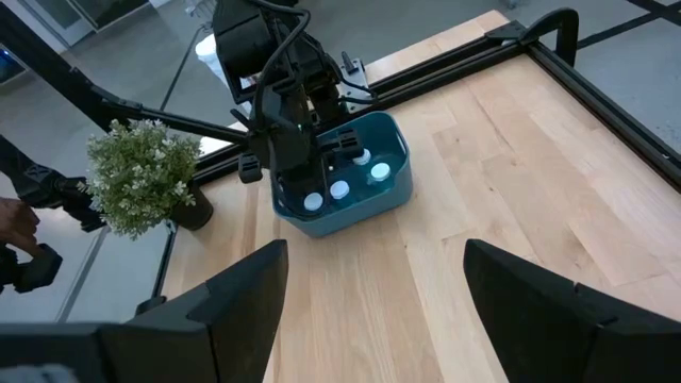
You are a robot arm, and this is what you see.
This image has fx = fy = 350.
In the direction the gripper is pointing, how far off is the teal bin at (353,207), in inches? 13.2 in
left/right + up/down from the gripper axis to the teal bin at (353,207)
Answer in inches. right 0.2 in, then down 5.0 in
